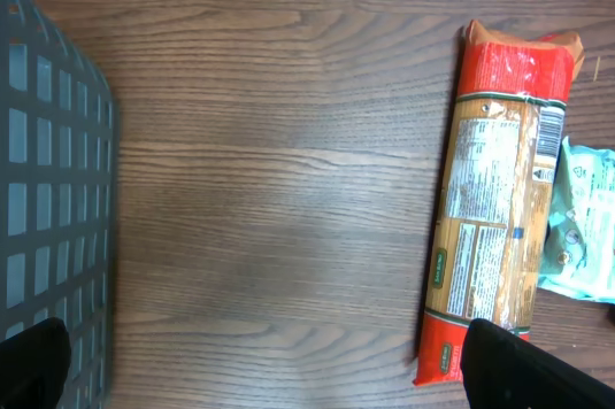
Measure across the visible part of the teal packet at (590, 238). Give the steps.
Actual size ≈ 12.1 cm
Endpoints: (580, 298), (605, 150)
Apparent size = √((605 - 580)² + (298 - 150)²) = 150 px
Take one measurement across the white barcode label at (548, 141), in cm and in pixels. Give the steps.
Actual size ≈ 4.4 cm
Endpoints: (546, 164), (553, 107)
Apparent size = √((553 - 546)² + (164 - 107)²) = 57 px
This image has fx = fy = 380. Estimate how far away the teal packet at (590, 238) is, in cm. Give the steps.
Depth = focal length × actual size / apparent size = 380 × 12.1 / 150 = 30.7 cm
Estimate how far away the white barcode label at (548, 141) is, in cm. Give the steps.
Depth = focal length × actual size / apparent size = 380 × 4.4 / 57 = 29.3 cm
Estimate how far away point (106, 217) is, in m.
0.33
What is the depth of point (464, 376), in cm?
8.6
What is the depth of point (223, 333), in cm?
35.1
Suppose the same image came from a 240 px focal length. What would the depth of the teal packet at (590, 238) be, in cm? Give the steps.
Depth = focal length × actual size / apparent size = 240 × 12.1 / 150 = 19.4 cm
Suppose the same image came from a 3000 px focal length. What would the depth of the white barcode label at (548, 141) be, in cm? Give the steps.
Depth = focal length × actual size / apparent size = 3000 × 4.4 / 57 = 231.6 cm
